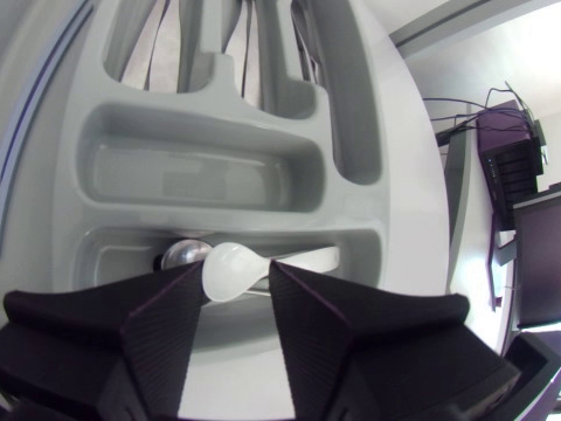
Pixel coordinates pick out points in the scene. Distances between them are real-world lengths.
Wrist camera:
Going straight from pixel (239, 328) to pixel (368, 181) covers 0.13 m.
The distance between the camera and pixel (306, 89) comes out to 0.15 m.
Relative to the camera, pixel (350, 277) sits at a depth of 0.19 m.
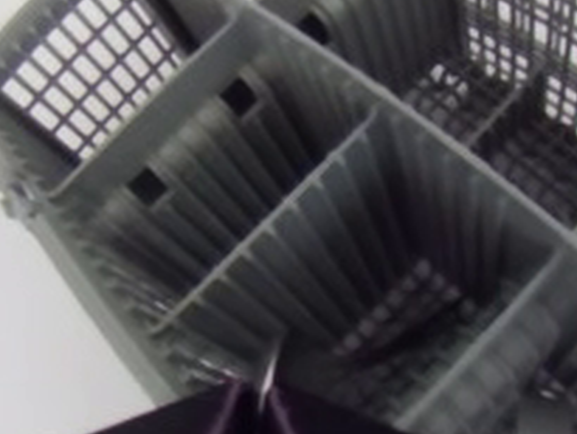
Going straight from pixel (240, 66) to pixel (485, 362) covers 0.11 m.
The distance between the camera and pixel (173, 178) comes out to 0.19 m.
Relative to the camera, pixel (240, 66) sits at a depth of 0.18 m.
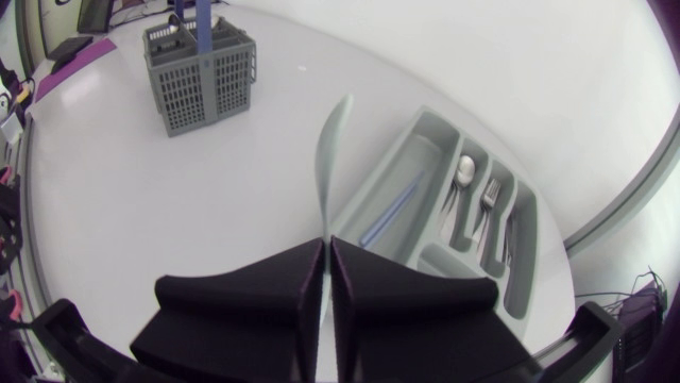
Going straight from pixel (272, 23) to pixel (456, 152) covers 0.70 m.
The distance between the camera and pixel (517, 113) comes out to 0.49 m.
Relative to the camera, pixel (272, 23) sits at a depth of 0.67 m.
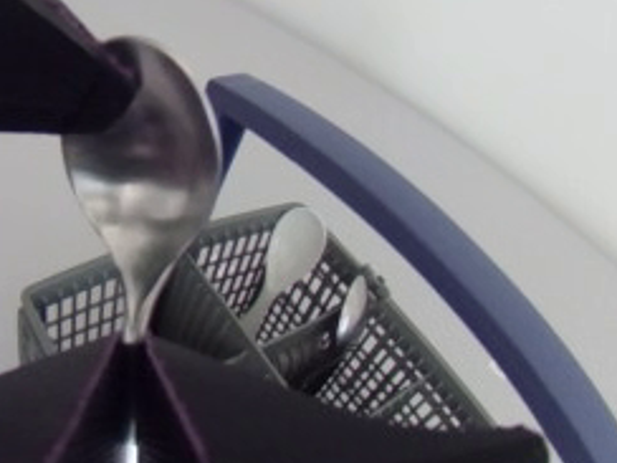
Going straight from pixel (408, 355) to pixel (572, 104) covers 0.45 m.
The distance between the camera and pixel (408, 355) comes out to 0.26 m.
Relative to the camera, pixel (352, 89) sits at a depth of 0.67 m.
